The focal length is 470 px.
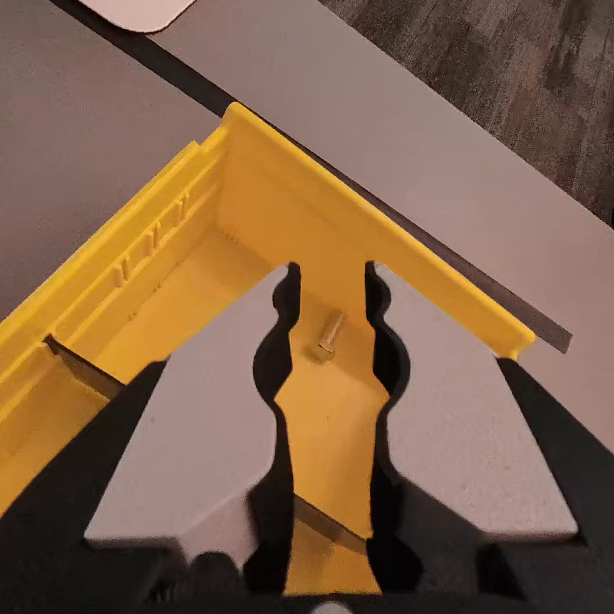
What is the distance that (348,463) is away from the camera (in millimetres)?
308

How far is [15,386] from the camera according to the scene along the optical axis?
0.694 ft

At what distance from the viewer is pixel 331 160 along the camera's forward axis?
38.5 cm

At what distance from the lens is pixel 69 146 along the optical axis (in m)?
0.317

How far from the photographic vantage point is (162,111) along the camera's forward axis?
0.347 m

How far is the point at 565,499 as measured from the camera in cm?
6.5

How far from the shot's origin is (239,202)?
0.978 feet

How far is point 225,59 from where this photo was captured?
38.1 centimetres

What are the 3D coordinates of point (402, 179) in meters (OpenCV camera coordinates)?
(0.086, -0.113, 0.404)

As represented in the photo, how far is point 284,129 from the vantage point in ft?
1.242
